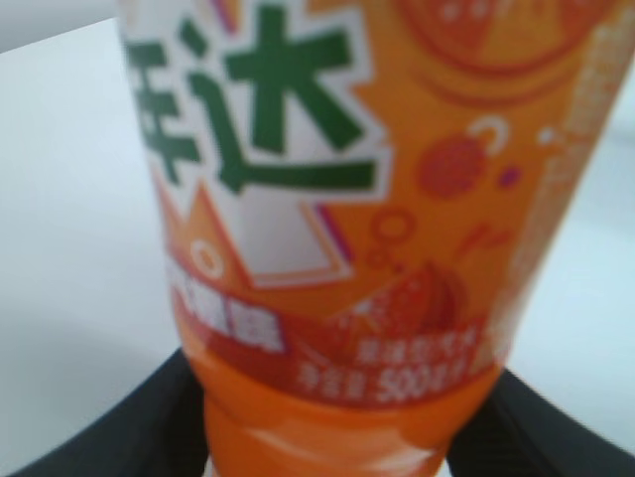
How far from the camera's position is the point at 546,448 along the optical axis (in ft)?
0.236

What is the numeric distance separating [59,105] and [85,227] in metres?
0.144

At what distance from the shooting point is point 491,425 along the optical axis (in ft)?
0.280

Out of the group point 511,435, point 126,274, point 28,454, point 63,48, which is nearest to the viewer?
point 511,435

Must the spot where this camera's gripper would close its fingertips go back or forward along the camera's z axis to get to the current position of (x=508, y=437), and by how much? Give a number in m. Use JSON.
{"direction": "back", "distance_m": 0.042}

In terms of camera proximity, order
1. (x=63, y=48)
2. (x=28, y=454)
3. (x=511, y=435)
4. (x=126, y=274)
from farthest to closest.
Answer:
(x=63, y=48) → (x=126, y=274) → (x=28, y=454) → (x=511, y=435)

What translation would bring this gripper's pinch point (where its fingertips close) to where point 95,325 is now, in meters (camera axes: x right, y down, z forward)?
(-0.089, 0.005, 0.072)

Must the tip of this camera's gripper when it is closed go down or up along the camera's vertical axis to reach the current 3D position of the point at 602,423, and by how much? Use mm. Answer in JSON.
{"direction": "down", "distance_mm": 34}

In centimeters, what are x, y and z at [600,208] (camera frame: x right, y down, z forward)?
(15.6, -0.8, 27.2)

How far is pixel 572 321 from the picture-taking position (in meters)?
0.206

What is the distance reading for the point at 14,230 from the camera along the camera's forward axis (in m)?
0.233

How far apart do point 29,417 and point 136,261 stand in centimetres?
7.8

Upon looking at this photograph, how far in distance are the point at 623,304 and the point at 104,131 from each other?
0.991 feet

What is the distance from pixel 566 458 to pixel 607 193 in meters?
0.257

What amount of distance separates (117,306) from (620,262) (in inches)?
9.07

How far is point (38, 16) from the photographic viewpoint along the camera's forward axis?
48.7 centimetres

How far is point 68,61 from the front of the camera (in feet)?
1.313

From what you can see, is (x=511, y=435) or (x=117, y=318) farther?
(x=117, y=318)

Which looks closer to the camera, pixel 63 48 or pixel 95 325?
pixel 95 325

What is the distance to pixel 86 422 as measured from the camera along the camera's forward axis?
0.161 metres

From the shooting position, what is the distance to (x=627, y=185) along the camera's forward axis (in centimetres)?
29.0

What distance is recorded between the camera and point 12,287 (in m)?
0.205

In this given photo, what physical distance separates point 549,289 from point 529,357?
0.141ft

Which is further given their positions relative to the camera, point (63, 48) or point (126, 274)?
point (63, 48)

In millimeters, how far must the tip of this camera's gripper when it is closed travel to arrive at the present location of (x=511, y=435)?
51

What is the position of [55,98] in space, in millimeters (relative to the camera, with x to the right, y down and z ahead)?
(-184, -86, 345)

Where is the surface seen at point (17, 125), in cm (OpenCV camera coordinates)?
(-19.1, -6.1, 31.3)
